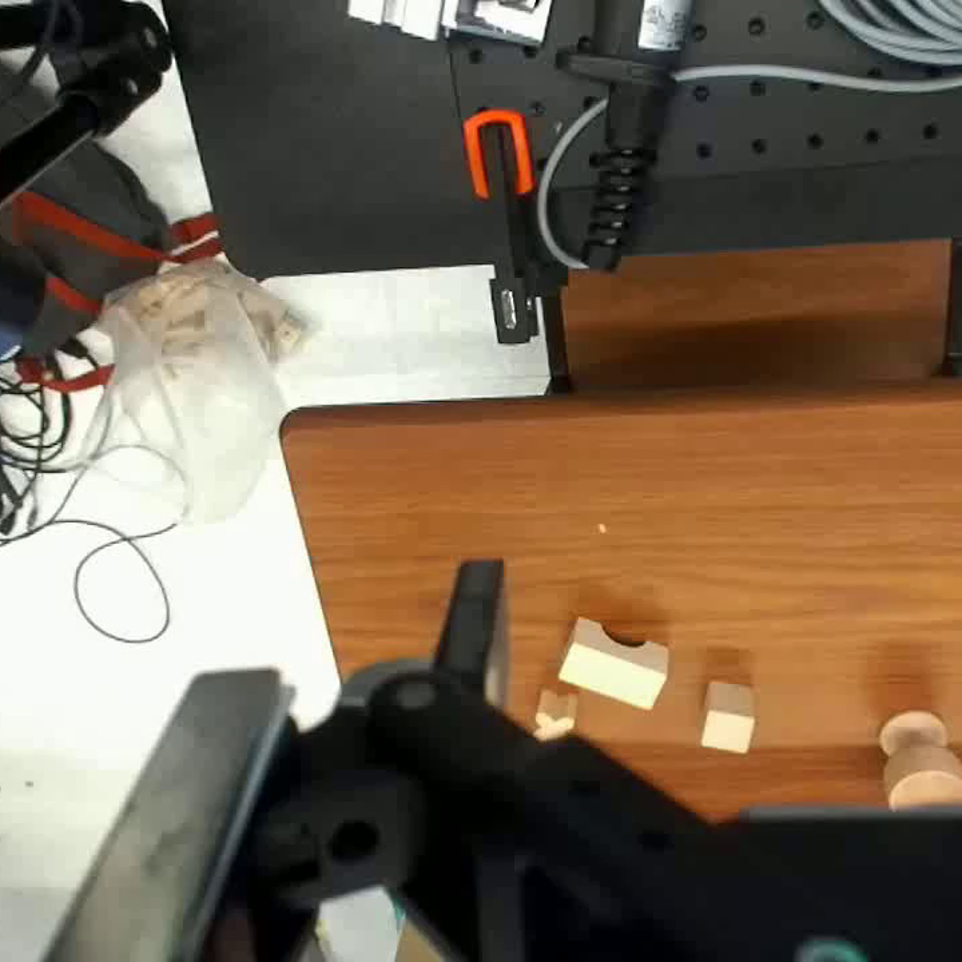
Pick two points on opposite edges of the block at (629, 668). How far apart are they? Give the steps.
True size ~ 6.2 cm
Endpoints: (568, 648), (664, 680)
Apparent size = sqrt((664 - 568)**2 + (680 - 648)**2) = 101 px
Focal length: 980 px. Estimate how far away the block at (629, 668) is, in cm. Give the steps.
Depth = focal length * true size / apparent size = 980 * 6.2 / 101 = 60.2 cm
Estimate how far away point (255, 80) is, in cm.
49.7
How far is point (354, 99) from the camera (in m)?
0.49
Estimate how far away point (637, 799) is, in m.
0.09
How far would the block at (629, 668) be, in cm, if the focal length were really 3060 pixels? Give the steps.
Depth = focal length * true size / apparent size = 3060 * 6.2 / 101 = 187.8 cm
